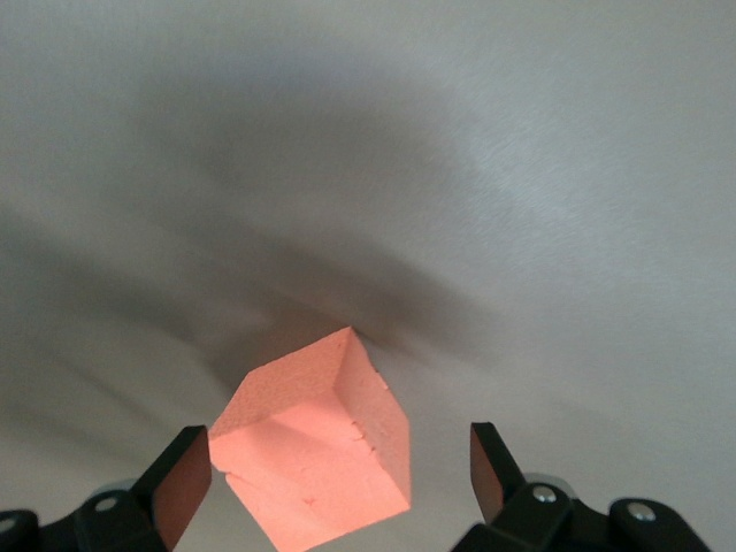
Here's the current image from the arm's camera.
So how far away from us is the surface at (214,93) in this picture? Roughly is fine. Roughly 0.19m from the viewpoint.
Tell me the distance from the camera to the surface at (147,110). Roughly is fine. Estimated at 0.20m.
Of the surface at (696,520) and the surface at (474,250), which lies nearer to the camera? It looks like the surface at (474,250) is nearer.
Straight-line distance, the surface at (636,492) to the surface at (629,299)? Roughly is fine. It comes to 0.11m.
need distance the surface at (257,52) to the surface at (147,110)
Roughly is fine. The distance is about 0.06m.
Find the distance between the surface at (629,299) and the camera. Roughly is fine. The camera is 0.21m from the surface at (629,299).
